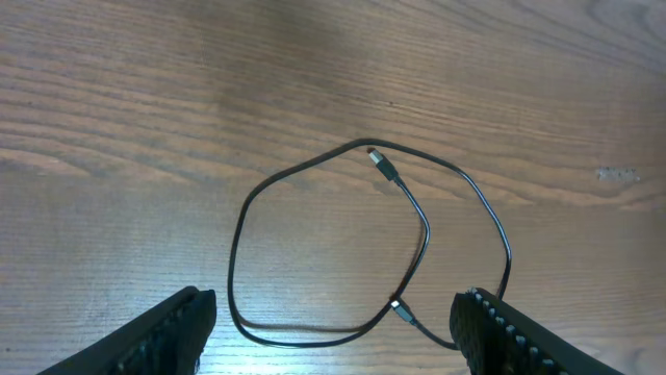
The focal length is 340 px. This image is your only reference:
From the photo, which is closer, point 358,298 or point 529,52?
point 358,298

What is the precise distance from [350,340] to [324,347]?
0.084 feet

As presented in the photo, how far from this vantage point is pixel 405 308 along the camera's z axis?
338 mm

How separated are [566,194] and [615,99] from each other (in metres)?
0.156

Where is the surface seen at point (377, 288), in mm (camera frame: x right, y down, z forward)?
(41, 98, 332)

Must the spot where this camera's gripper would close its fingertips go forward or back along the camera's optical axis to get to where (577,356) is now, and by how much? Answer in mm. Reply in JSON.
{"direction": "back", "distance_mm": 35}

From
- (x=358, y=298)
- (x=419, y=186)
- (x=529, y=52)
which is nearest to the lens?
(x=358, y=298)

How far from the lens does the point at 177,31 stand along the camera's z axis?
0.935 feet

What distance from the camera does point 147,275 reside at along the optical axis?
27.2 centimetres

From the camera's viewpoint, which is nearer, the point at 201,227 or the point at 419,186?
the point at 201,227

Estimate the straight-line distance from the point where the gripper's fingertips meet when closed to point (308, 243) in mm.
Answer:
219

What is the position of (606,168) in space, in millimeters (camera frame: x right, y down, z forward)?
(351, -25, 433)

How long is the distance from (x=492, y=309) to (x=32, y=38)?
1.145 feet

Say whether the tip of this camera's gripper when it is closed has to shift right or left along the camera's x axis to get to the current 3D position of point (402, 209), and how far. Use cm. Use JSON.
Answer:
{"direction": "right", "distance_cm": 6.9}

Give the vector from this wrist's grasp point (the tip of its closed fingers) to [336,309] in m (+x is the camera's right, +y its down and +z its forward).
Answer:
(0.002, 0.081, 0.224)

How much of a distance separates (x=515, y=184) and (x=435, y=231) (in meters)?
0.119

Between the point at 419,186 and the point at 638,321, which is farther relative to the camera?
the point at 638,321

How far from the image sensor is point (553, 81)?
1.350 ft

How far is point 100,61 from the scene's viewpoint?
0.875 feet

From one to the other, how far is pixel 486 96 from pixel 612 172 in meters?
0.216

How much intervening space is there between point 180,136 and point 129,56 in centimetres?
7.5

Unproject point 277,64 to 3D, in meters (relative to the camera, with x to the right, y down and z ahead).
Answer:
(-0.053, -0.113, 0.309)

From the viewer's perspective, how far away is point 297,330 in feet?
1.007

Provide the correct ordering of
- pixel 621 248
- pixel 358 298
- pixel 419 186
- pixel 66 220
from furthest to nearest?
pixel 621 248, pixel 419 186, pixel 358 298, pixel 66 220

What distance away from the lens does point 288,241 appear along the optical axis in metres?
0.307

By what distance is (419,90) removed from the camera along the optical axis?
1.161 ft

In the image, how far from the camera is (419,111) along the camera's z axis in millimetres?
353
